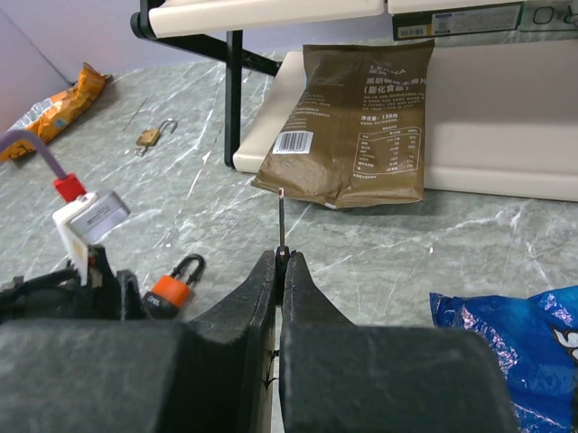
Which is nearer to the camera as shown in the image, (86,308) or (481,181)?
(86,308)

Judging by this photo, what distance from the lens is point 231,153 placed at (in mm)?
511

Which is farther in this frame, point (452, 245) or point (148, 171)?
point (148, 171)

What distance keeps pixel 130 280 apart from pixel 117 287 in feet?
0.038

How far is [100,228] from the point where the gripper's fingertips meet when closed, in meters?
0.190

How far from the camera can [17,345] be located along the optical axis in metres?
0.032

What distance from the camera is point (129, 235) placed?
1.663 feet

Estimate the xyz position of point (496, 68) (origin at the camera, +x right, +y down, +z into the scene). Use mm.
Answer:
(264, -193, 462)

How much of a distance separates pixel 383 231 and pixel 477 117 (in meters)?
0.183

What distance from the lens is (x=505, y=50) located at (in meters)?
0.475

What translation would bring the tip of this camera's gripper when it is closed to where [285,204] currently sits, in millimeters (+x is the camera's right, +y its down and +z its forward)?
(-7, -32, 313)

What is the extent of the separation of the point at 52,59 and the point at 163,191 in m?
0.603

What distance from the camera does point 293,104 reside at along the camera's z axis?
0.530 meters

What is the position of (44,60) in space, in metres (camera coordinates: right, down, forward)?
(-0.607, -0.372, 0.849)

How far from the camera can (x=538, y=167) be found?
36.4 centimetres

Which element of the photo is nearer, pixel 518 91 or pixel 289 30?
pixel 518 91

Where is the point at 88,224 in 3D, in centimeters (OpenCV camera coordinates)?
(-15.7, 0.7, 26.6)

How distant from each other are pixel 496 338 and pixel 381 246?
14.6cm

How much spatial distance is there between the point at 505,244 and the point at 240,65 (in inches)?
16.10

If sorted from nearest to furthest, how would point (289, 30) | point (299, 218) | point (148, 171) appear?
point (299, 218)
point (148, 171)
point (289, 30)

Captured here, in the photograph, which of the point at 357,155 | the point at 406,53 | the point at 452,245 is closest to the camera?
the point at 452,245

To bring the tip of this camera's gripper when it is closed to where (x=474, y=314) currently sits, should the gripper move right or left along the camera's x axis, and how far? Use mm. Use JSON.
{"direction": "right", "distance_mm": 151}

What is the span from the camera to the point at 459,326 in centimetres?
28.8

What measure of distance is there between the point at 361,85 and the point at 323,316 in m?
0.427

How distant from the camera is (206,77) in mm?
714

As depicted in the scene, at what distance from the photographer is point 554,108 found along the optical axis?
1.316 feet

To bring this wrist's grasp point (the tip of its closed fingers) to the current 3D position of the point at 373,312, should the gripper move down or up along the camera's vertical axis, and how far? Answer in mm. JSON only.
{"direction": "down", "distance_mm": 79}
